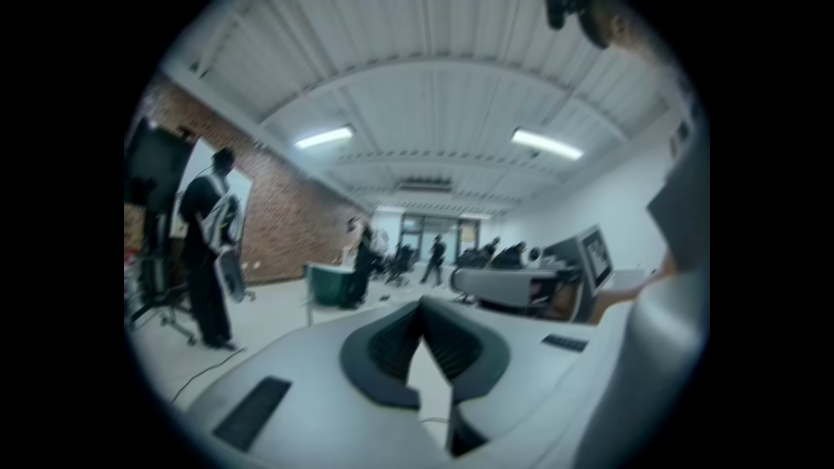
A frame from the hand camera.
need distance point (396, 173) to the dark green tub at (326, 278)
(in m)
2.87 m.
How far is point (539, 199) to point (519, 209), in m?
0.95 m.
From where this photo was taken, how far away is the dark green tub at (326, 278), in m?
1.65 m.
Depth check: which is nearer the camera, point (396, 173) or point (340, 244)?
Point (396, 173).
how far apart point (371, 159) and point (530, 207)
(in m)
4.33 m.
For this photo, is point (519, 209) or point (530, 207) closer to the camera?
Point (530, 207).
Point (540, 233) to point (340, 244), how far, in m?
5.73 m.
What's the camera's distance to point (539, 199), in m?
2.95 m.
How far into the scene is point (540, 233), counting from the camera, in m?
2.87 m.
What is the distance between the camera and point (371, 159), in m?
2.60 m.
